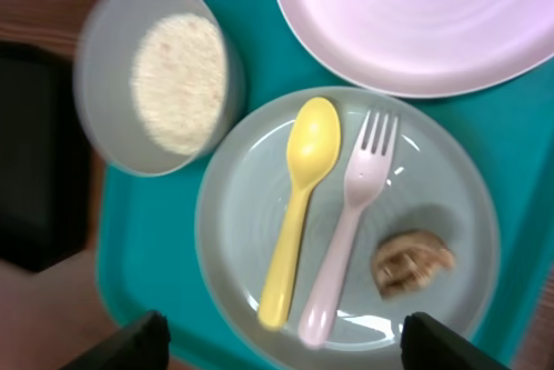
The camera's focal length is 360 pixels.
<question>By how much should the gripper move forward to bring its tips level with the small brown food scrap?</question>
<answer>10.4 centimeters forward.</answer>
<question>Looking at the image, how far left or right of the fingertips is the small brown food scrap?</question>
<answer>7.3 centimeters to the right, roughly.</answer>
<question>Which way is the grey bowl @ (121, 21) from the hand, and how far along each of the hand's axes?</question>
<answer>It's 11.4 centimeters to the left, 8.0 centimeters up and 20.2 centimeters forward.</answer>
